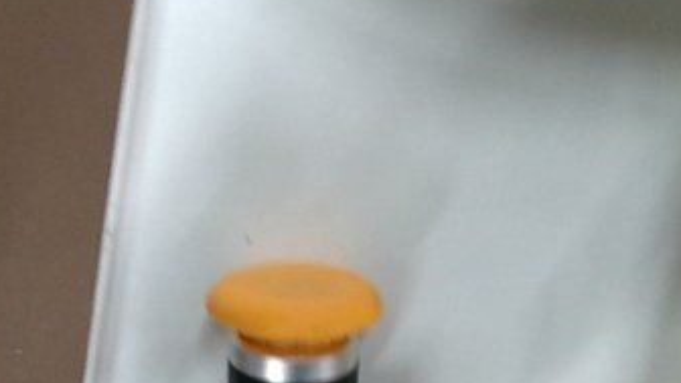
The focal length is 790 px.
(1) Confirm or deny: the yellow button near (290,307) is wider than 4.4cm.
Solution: No.
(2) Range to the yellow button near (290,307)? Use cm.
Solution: It's 18.3cm away.
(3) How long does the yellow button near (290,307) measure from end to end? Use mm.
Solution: It's 42mm long.
